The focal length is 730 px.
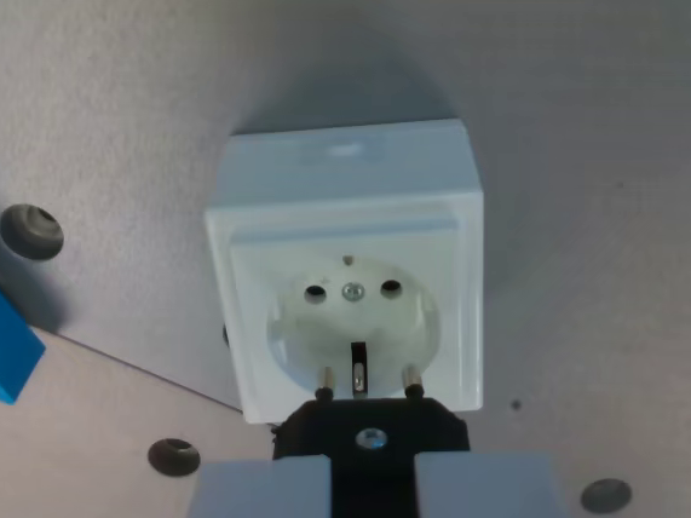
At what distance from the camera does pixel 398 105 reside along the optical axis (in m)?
0.195

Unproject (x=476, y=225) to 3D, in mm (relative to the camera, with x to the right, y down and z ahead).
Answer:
(28, -7, 162)

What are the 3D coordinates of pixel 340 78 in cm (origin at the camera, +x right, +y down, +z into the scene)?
(-0.1, -4.6, 19.2)

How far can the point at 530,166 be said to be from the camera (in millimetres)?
202

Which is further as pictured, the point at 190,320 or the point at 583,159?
the point at 190,320

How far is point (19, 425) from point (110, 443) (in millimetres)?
30

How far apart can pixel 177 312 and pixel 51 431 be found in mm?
66

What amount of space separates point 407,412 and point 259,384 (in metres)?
0.067

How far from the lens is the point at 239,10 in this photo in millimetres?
184

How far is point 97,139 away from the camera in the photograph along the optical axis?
0.201m

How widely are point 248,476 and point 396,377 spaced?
83 millimetres

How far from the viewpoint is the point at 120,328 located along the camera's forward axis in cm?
23.0

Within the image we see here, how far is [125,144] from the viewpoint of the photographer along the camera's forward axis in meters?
0.201

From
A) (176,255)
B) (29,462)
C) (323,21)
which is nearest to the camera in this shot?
(323,21)

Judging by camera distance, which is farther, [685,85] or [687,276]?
[687,276]

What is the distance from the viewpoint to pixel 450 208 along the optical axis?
0.529 feet

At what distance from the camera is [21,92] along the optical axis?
19.6 cm

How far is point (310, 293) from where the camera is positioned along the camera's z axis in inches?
7.46

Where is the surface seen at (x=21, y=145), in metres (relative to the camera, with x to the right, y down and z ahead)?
(-0.085, -0.030, 0.203)

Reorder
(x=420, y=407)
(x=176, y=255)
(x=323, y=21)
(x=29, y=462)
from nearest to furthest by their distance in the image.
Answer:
(x=420, y=407) < (x=323, y=21) < (x=176, y=255) < (x=29, y=462)

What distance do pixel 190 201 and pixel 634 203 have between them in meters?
0.122

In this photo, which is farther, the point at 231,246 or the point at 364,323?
the point at 364,323

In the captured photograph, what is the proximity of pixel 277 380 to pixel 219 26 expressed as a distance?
0.286 ft
